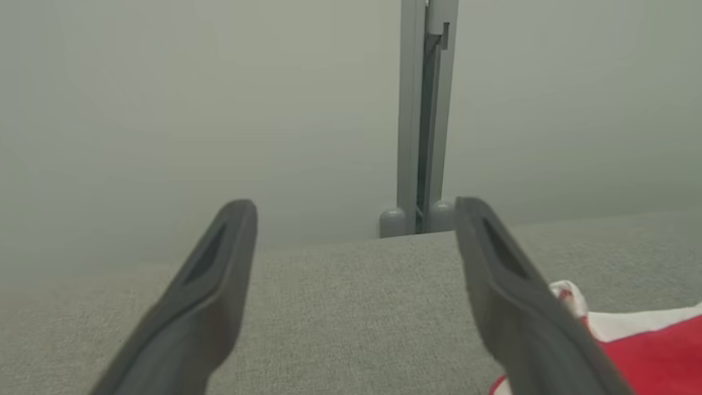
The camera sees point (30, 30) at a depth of 57 cm.
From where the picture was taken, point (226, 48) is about 61 cm away.
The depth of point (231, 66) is 62 cm.
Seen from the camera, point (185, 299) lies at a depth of 8 cm.
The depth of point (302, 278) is 39 cm.
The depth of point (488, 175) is 74 cm.
